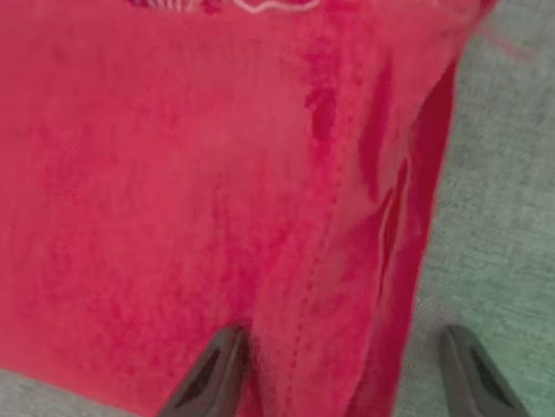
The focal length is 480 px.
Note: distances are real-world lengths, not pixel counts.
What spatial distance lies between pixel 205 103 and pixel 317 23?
0.028 metres

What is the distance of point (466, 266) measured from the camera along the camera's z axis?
92 millimetres

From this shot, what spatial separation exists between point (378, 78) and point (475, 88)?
0.021 m

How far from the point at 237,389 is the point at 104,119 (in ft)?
0.211

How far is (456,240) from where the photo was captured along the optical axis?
0.093 m

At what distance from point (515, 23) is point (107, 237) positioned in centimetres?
9.7

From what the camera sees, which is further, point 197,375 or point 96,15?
point 96,15

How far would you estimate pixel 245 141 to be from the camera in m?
0.102

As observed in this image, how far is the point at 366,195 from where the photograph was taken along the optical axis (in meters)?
0.091

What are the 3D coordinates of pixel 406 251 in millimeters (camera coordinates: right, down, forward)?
(26, 9, 93)

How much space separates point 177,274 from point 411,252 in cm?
4.9

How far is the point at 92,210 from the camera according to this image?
109 mm

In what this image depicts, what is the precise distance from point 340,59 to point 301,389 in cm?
6.5

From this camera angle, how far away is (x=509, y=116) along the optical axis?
0.094 m

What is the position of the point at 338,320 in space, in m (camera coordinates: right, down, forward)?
(0.012, 0.022, 0.090)

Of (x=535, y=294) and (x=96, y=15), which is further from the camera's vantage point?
(x=96, y=15)

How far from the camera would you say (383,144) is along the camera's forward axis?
0.091 metres

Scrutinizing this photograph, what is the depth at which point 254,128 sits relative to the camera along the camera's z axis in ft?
0.333

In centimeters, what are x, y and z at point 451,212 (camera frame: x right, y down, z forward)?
(3.5, 0.1, 9.4)

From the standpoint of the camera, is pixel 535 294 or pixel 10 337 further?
pixel 10 337

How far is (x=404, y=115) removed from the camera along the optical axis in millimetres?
92
